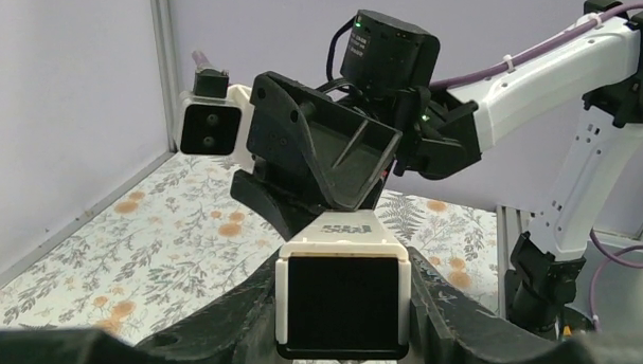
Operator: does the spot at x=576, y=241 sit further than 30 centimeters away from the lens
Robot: Yes.
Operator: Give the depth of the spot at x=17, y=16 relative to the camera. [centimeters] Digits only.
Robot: 66.4
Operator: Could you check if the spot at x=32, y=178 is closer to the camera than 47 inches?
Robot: Yes.
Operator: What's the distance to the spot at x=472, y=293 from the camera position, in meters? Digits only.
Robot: 0.710
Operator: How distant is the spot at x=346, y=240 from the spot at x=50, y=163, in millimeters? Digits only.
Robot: 789
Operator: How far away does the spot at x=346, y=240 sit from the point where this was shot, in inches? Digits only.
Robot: 4.2
